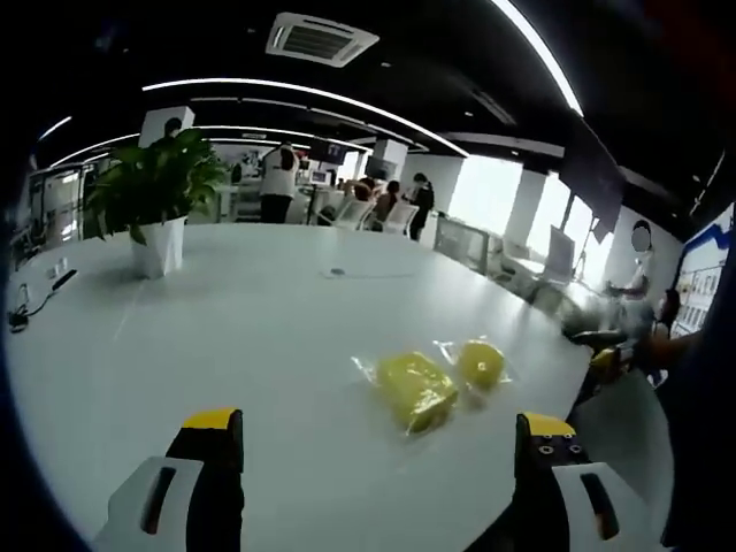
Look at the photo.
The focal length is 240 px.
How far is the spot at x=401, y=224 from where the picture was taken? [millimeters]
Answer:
3180
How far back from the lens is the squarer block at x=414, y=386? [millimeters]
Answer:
267
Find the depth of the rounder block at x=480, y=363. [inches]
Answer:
13.8
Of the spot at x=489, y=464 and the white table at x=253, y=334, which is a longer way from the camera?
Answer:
white table at x=253, y=334
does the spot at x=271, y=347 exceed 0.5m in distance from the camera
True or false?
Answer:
False
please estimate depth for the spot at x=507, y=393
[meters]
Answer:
0.344
